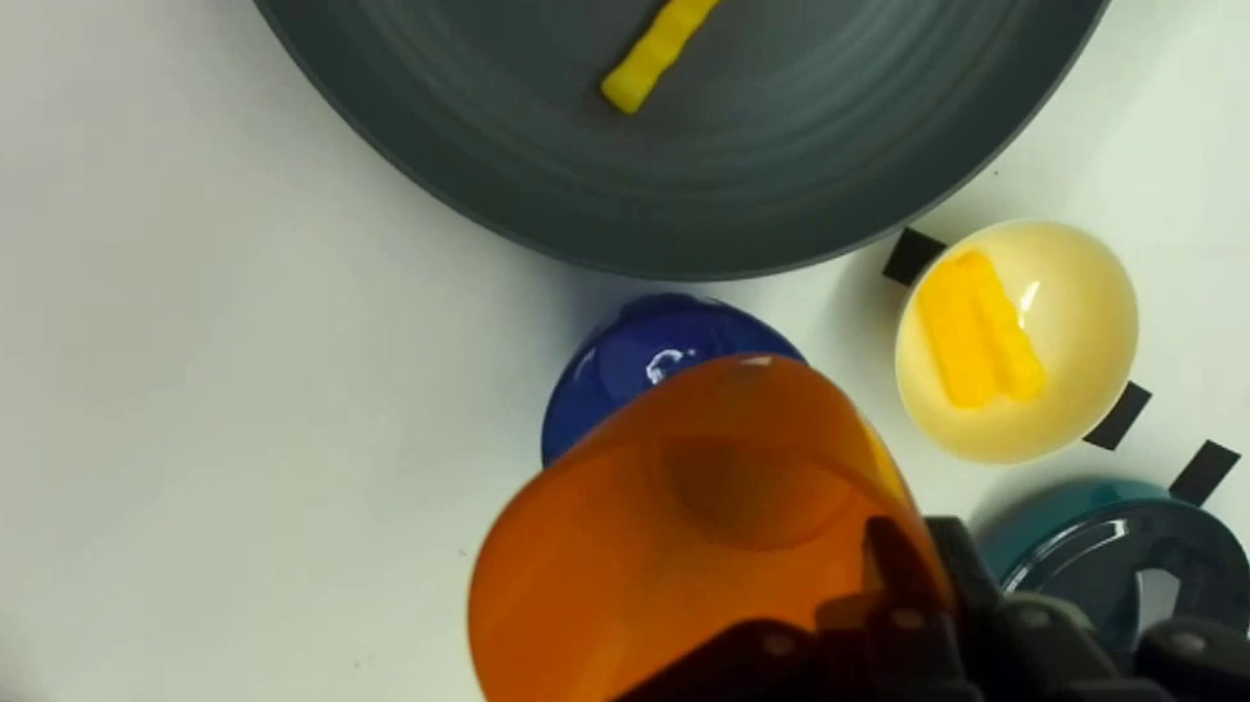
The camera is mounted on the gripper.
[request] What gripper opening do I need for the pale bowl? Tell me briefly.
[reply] Just about 3.1 inches.
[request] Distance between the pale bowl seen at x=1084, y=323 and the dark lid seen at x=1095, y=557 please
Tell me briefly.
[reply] 3.5 inches or so.
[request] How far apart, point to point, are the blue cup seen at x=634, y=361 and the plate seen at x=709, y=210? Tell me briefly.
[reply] Looks like 2.9 inches.
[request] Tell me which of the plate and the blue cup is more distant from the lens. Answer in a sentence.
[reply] It's the plate.
